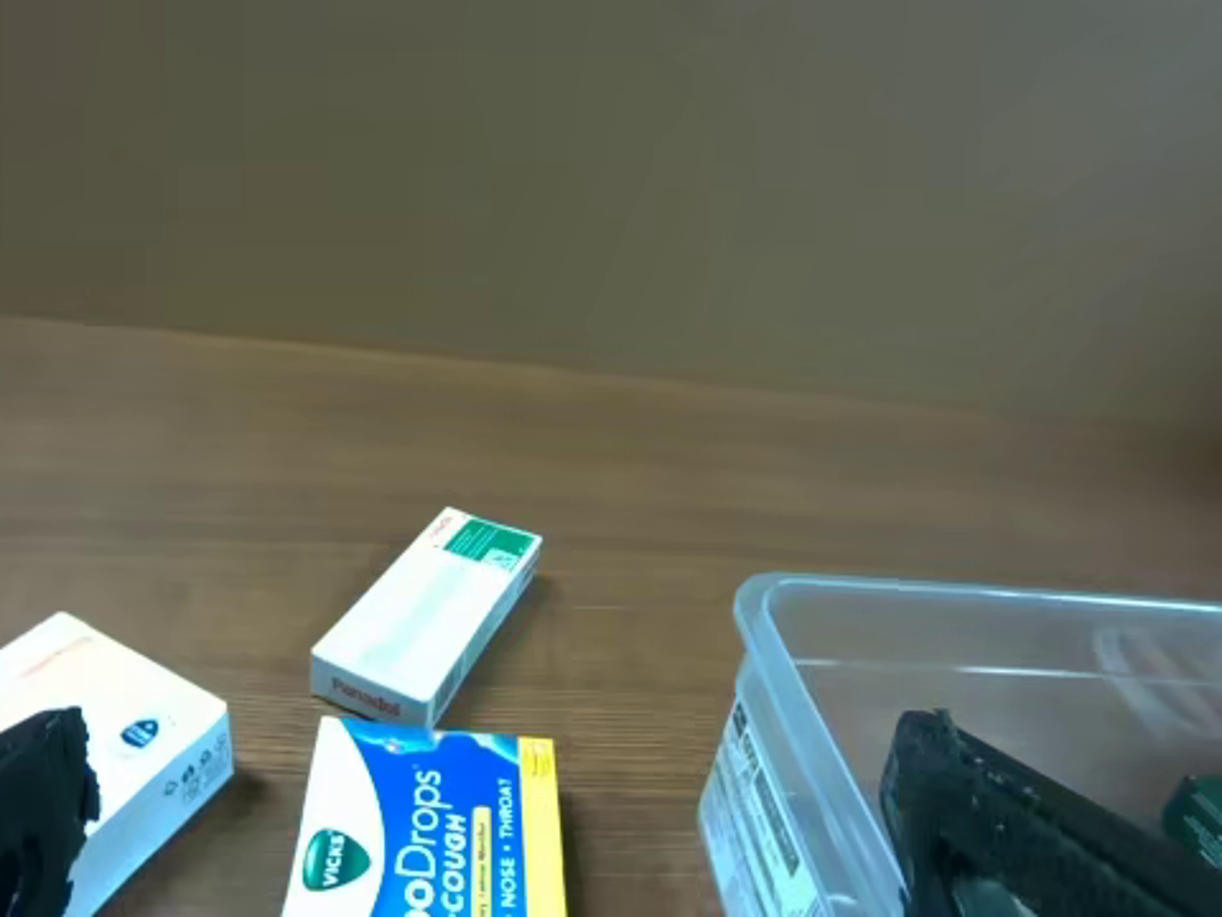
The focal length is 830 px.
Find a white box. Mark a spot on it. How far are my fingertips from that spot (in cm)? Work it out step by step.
Where the fingertips would meet: pixel (485, 753), depth ≈ 9.5 cm
White box: pixel (393, 661), depth ≈ 30.5 cm
Forward = object depth - fingertip depth = 30.5 - 9.5 = 21.0 cm
Right of the fingertips ≈ -3.6 cm
Down from the fingertips ≈ 4.0 cm
Total distance = √(forward² + right² + down²) = √(21.0² + (-3.6)² + 4.0²) = 21.7 cm
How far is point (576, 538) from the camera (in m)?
0.43
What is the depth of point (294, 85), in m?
0.52
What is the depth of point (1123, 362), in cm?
65.3
